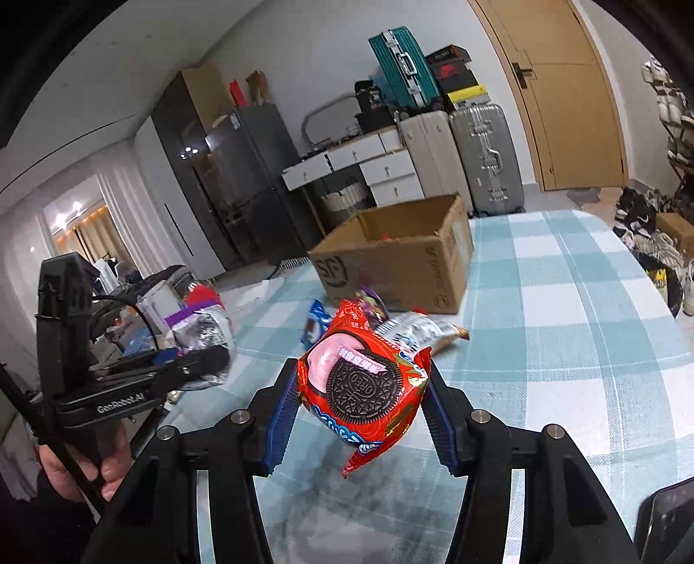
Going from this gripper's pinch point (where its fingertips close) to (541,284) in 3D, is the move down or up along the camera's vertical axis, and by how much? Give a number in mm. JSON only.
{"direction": "up", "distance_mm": 56}

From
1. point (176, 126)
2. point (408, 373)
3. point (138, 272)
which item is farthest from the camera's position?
point (138, 272)

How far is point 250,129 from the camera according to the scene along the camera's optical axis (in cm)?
169.7

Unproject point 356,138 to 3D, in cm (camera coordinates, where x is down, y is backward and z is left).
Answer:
(-109.0, -155.6, 1.7)

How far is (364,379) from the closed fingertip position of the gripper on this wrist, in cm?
3.0

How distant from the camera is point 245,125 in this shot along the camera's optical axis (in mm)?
1645

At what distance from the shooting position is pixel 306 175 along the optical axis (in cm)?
176.9

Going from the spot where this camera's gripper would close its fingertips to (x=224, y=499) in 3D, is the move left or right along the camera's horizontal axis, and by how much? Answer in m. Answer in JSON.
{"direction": "left", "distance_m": 0.032}

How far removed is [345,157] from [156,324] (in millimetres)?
1512

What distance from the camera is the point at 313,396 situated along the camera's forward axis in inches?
3.90

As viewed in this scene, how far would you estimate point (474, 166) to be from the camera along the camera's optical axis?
1362 mm

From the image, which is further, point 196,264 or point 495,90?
point 196,264

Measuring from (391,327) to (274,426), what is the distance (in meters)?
0.176

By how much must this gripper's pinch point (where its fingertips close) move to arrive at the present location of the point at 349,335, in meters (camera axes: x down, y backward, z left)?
(-0.021, 0.016, 0.005)

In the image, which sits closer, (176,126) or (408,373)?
(408,373)

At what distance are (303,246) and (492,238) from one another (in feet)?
6.327

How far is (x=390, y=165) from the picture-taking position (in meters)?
1.566

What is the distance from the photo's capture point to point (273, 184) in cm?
191.2

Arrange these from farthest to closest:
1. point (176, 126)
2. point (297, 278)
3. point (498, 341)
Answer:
point (176, 126) → point (297, 278) → point (498, 341)

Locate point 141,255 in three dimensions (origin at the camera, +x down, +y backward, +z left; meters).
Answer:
(-0.550, -2.422, 2.665)

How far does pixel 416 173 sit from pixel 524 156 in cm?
94.8

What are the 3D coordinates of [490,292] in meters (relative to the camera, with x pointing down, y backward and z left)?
(-0.009, -0.298, -0.161)

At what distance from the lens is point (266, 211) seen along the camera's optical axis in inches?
81.95

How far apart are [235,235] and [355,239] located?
7.988ft

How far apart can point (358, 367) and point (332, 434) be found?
0.154 m

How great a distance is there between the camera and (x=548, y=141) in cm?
136.8

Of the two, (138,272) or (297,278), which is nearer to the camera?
(297,278)
